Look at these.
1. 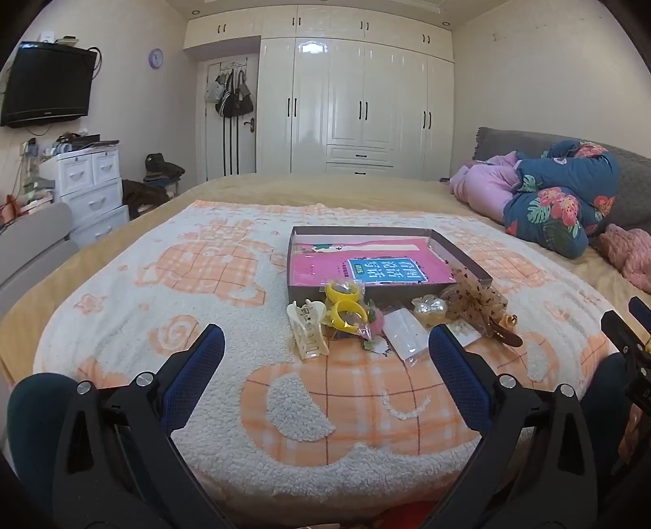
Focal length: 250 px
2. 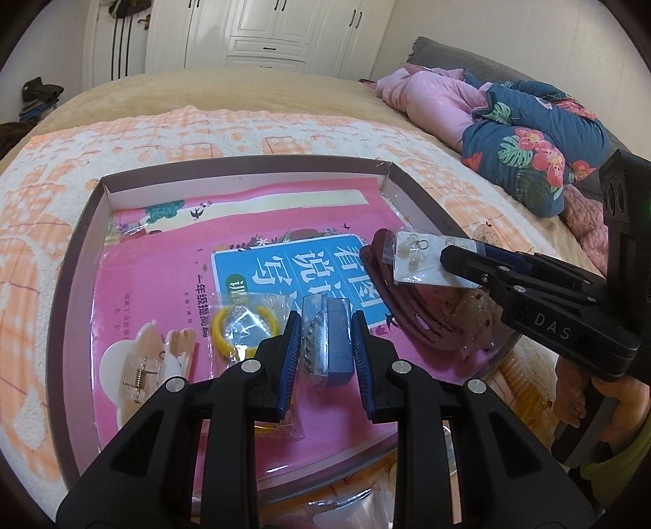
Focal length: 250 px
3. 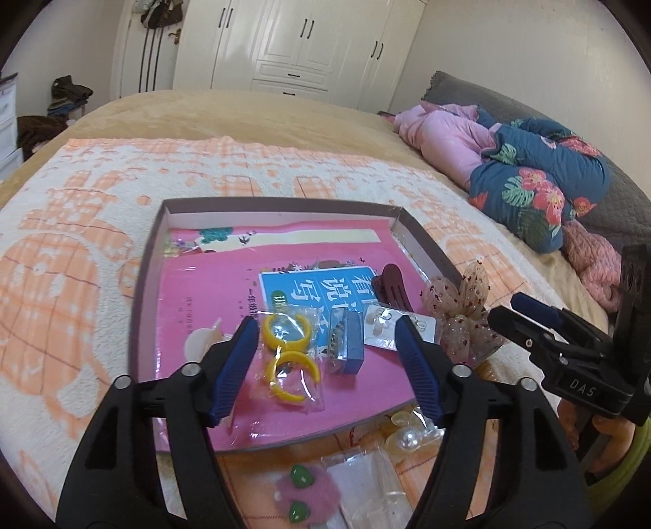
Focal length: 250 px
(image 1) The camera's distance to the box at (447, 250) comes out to forty-six centimetres.
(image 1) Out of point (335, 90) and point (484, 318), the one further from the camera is point (335, 90).
